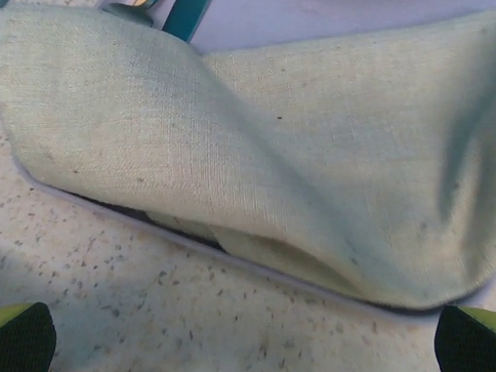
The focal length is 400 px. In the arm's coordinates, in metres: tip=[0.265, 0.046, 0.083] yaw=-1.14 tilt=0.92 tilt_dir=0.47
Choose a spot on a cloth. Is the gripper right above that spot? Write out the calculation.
Cloth: pixel (270, 160)
Going straight down, the gripper lands at: (254, 345)
Gap right in the picture ≈ 0.008 m
Gap up in the picture ≈ 0.063 m
Picture right, in the arm's axes = (cos(yaw), sin(yaw)) = (cos(-1.14), sin(-1.14)) = (0.418, -0.909)
Picture up, in the arm's axes = (-sin(yaw), cos(yaw)) = (0.909, 0.418)
Move = gap right × picture right + gap up × picture up = 0.008 × (0.418, -0.909) + 0.063 × (0.909, 0.418) = (0.061, 0.019) m
Target = tip + move = (0.265, 0.046) + (0.061, 0.019) = (0.326, 0.065) m
Length of the move = √(0.061² + 0.019²) = 0.064 m
Lined up (within 0.02 m)? 0.064 ≥ 0.02, so no
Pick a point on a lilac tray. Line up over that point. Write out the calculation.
Lilac tray: pixel (321, 12)
Going straight down, the gripper lands at: (254, 345)
Gap right in the picture ≈ 0.040 m
Gap up in the picture ≈ 0.170 m
Picture right, in the arm's axes = (cos(yaw), sin(yaw)) = (cos(-1.14), sin(-1.14)) = (0.418, -0.909)
Picture up, in the arm's axes = (-sin(yaw), cos(yaw)) = (0.909, 0.418)
Move = gap right × picture right + gap up × picture up = 0.040 × (0.418, -0.909) + 0.170 × (0.909, 0.418) = (0.171, 0.035) m
Target = tip + move = (0.265, 0.046) + (0.171, 0.035) = (0.436, 0.081) m
Length of the move = √(0.171² + 0.035²) = 0.175 m
Lined up before moving (within 0.02 m)? 0.175 ≥ 0.02, so no
